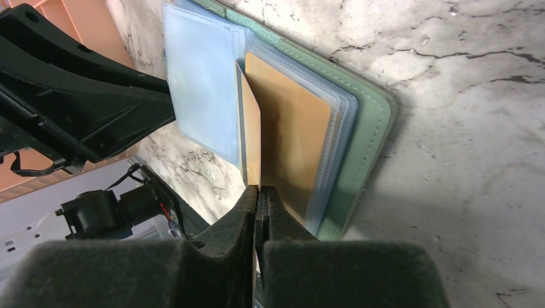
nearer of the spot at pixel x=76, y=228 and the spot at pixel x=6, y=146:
The spot at pixel x=6, y=146
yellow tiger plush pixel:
No yellow tiger plush visible
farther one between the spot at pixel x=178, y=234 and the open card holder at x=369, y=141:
The spot at pixel x=178, y=234
